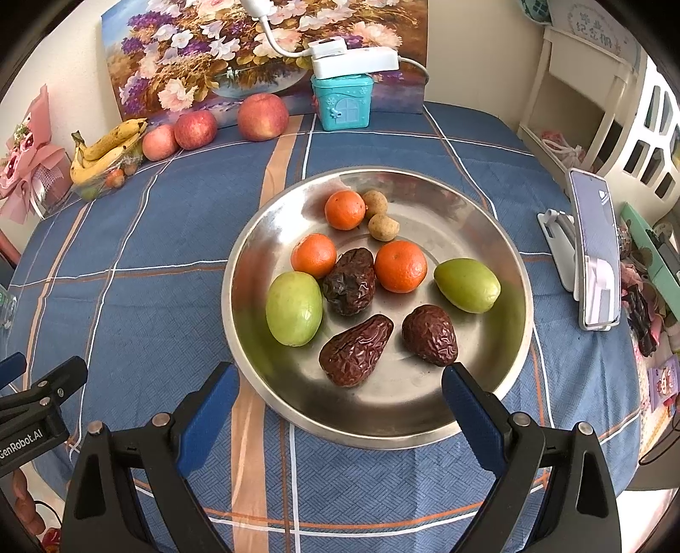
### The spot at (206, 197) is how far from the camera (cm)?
About 26.4 centimetres from the camera.

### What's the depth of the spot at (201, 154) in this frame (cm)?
Roughly 32.0 centimetres.

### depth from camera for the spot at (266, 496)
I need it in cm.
Looks like 12.9 centimetres.

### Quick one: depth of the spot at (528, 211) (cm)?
Somewhere near 24.4 centimetres.

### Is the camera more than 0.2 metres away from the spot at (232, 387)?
No

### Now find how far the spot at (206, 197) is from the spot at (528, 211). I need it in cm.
Around 38.5 centimetres.

